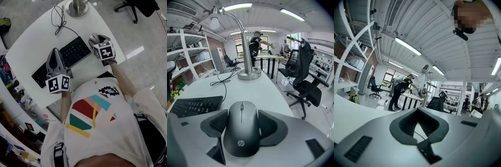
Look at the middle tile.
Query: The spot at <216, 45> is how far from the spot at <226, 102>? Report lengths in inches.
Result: 181.8 in.
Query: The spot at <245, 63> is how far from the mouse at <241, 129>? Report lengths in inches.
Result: 10.9 in.
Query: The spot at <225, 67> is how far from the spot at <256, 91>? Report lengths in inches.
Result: 127.7 in.
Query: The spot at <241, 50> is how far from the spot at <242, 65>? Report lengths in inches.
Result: 95.5 in.
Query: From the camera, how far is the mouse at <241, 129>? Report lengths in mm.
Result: 61 mm.
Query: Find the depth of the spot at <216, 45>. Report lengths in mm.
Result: 2699 mm.
